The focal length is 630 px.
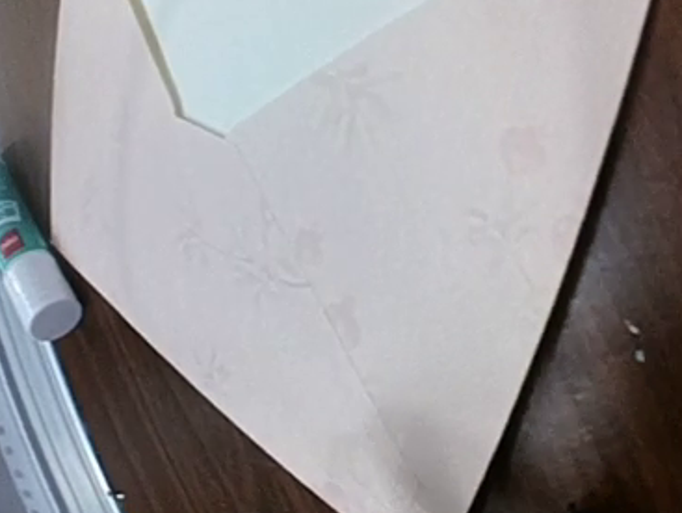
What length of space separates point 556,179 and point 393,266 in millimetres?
33

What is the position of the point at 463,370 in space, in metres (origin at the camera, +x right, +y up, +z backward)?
(0.020, -0.019, -0.101)

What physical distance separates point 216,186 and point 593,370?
8.4 cm

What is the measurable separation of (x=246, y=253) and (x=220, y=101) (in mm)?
32

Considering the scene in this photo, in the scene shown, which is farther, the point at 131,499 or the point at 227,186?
the point at 131,499

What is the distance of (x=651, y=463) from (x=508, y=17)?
2.71 inches

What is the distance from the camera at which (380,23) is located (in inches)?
3.82

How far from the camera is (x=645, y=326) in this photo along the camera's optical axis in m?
0.08

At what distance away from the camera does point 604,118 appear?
77 millimetres

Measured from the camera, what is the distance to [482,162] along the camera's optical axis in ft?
0.30

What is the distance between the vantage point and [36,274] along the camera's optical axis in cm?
18.5

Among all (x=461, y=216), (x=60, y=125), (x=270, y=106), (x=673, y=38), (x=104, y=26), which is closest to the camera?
(x=673, y=38)

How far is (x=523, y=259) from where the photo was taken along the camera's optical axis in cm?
8.9

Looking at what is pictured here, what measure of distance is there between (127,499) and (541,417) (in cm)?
16.5

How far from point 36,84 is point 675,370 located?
0.646 ft

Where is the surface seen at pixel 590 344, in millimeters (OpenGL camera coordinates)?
(36, -13, -85)

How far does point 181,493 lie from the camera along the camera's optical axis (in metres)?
0.17

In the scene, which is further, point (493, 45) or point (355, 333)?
point (355, 333)

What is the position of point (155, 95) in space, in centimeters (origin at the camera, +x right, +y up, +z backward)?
(-4.4, 3.7, -14.1)

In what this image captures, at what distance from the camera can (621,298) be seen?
81mm

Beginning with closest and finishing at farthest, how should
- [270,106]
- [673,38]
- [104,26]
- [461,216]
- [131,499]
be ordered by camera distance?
[673,38]
[461,216]
[270,106]
[104,26]
[131,499]

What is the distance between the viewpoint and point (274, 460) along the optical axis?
139 millimetres

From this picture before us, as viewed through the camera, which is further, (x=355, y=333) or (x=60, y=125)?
(x=60, y=125)
